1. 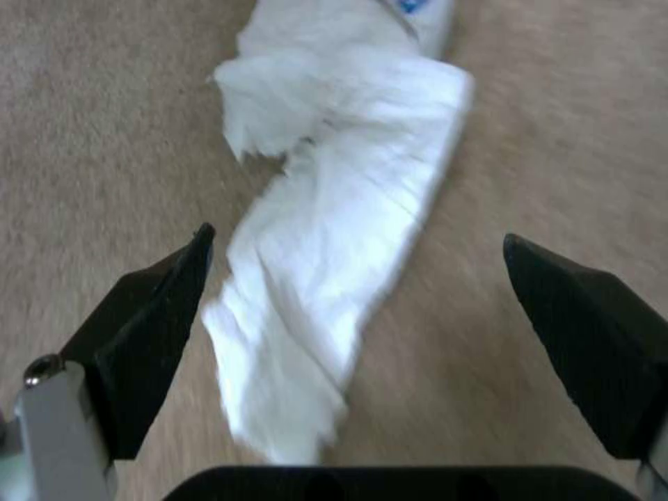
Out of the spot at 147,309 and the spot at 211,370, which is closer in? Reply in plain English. The spot at 147,309 sits closer.
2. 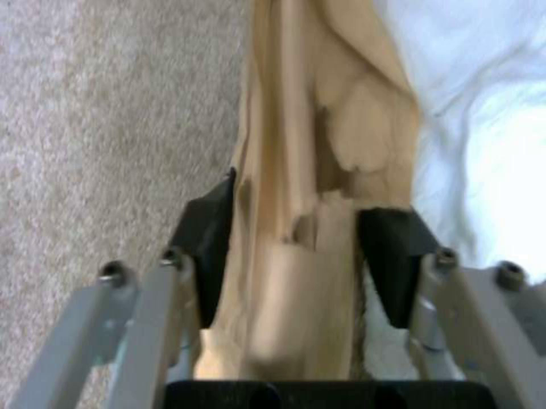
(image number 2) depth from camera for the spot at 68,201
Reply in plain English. Roughly 7.5 inches.
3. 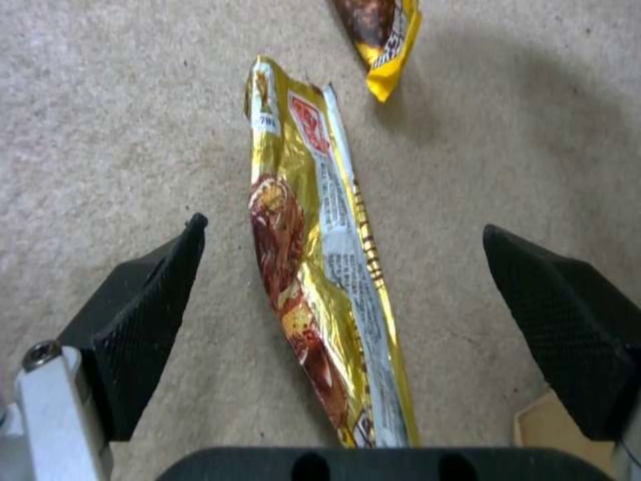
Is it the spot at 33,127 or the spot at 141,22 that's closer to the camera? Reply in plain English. It looks like the spot at 33,127 is nearer.
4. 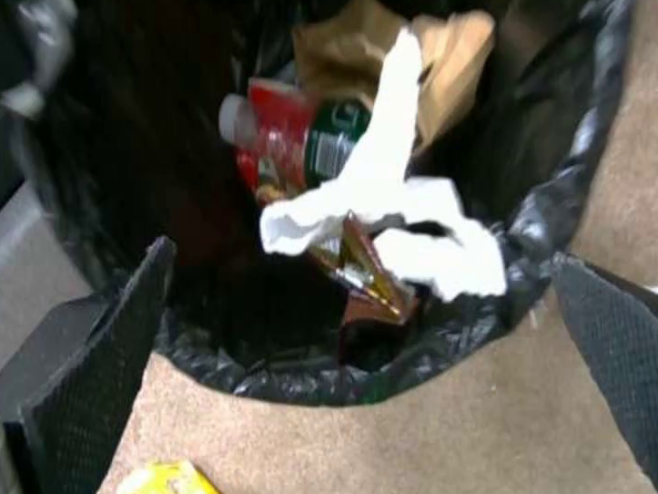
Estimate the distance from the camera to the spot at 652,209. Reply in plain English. 17.0 inches or so.
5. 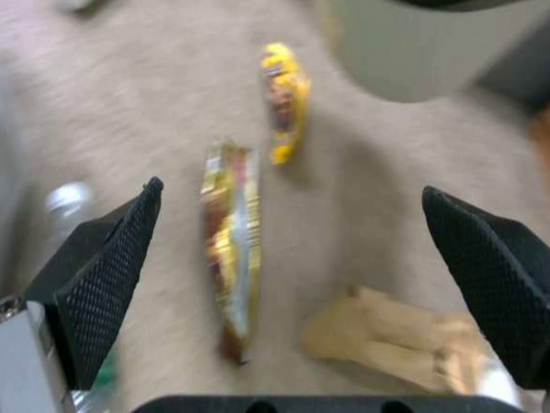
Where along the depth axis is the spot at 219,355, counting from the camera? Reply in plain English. 13.2 inches, roughly.
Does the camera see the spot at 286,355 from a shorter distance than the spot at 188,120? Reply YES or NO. YES
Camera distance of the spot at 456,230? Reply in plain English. The camera is 4.1 inches from the spot at 456,230.
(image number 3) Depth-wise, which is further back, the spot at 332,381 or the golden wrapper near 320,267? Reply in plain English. It would be the golden wrapper near 320,267.
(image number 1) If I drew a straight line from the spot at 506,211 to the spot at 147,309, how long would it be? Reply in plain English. Around 7.0 inches.
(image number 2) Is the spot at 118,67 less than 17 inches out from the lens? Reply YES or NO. YES
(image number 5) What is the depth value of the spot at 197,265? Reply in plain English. 14.4 inches, roughly.
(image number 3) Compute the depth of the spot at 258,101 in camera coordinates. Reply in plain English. I'd say 6.9 inches.
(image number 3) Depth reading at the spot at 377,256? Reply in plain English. I'd estimate 7.4 inches.
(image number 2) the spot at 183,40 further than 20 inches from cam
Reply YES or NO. NO
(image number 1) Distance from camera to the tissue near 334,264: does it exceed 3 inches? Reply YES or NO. YES
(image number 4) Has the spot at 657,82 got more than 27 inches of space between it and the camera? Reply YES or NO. NO
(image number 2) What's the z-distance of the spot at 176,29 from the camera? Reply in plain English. It's 7.9 inches away.
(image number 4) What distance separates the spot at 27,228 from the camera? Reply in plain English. Looks like 19.7 inches.
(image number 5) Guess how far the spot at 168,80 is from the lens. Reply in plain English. 18.0 inches.
